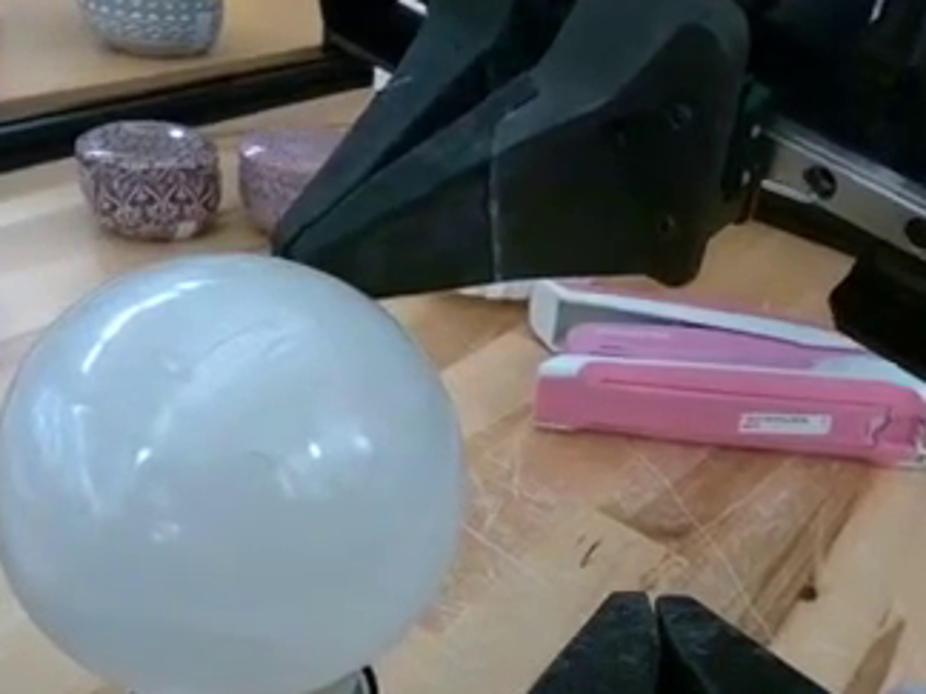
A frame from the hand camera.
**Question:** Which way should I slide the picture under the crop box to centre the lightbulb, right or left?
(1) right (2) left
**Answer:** 1

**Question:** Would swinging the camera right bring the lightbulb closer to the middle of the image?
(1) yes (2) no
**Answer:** 2

